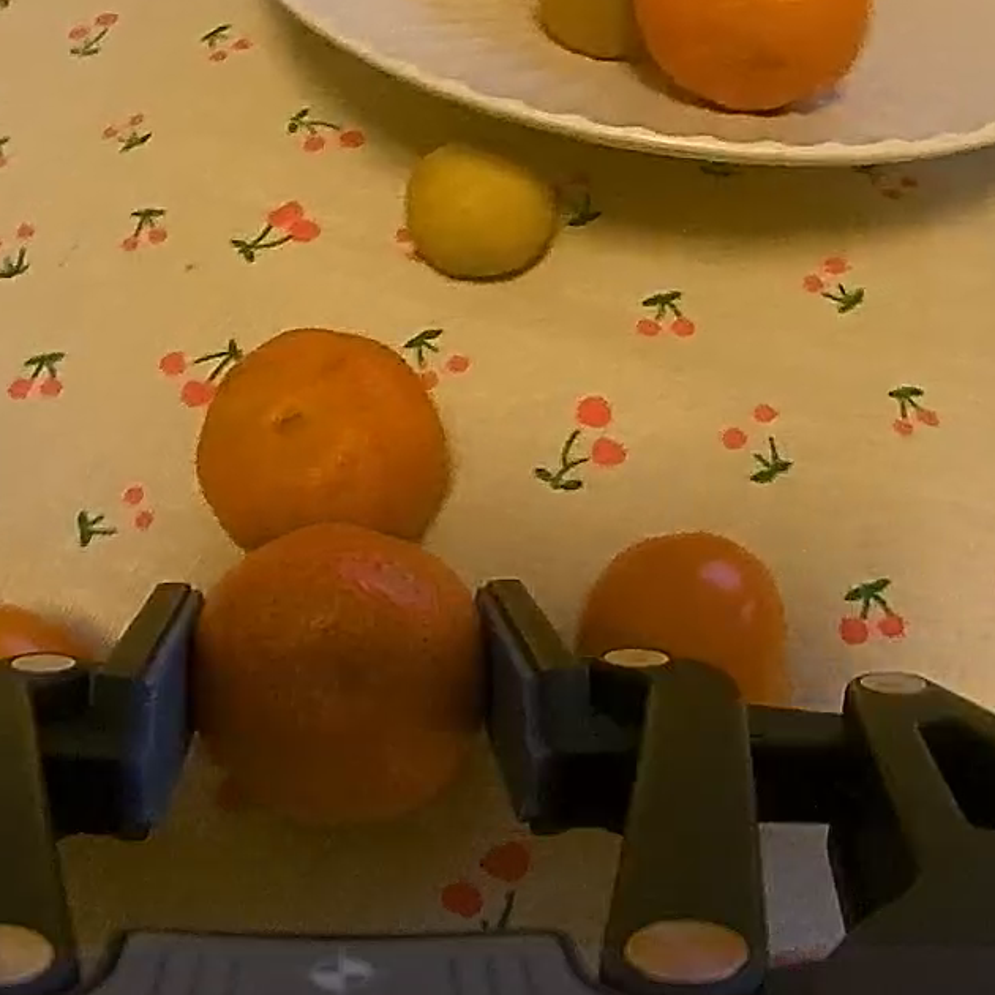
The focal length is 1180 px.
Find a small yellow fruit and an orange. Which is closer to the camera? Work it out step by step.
Small yellow fruit: at (482, 217), depth ≈ 20.7 cm
Orange: at (315, 431), depth ≈ 16.9 cm
Compare the depths: 16.9 < 20.7
Closer to the camera: orange
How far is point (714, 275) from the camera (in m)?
0.214
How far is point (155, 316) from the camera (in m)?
0.224
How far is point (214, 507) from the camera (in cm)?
17.9
